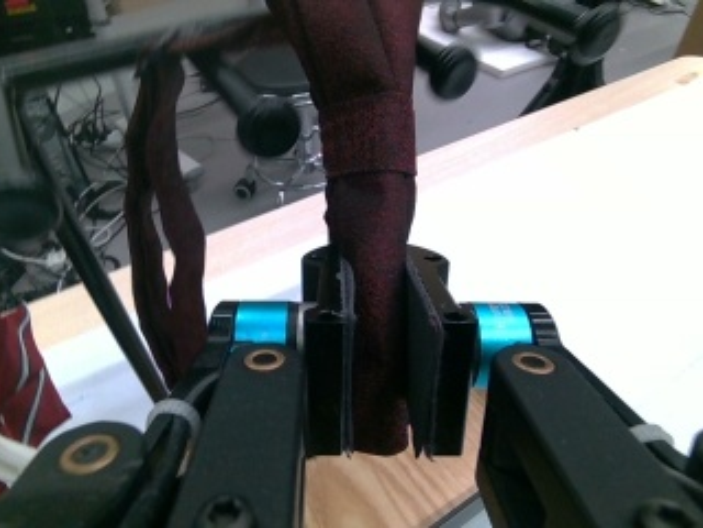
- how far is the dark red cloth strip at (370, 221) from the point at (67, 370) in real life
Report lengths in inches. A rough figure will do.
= 10
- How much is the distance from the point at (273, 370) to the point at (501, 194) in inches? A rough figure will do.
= 14
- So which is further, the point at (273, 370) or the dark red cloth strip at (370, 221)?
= dark red cloth strip at (370, 221)
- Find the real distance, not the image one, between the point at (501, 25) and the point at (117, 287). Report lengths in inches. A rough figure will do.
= 94
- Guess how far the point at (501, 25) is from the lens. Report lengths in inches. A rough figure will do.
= 88
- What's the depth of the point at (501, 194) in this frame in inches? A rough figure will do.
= 15
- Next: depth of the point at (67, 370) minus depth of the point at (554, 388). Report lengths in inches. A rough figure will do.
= 8
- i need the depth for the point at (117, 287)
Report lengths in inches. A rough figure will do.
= 13
